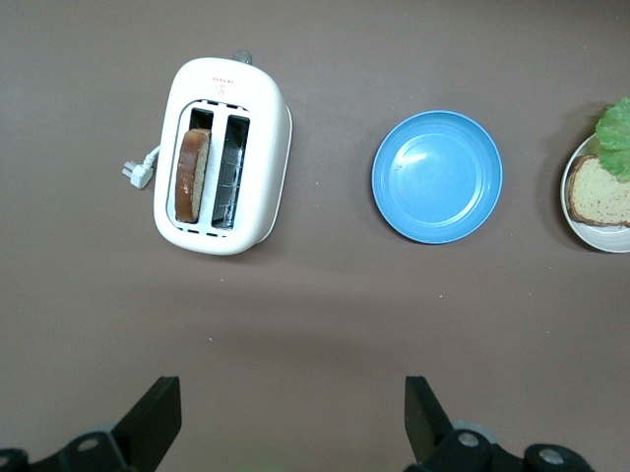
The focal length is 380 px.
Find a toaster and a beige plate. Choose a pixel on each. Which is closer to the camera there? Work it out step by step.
Toaster: at (262, 147), depth ≈ 43.1 cm
Beige plate: at (591, 236), depth ≈ 59.4 cm
Comparison: 43.1 < 59.4
Closer: toaster
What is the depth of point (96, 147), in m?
0.59
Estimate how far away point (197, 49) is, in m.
0.57
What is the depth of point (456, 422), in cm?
64.8
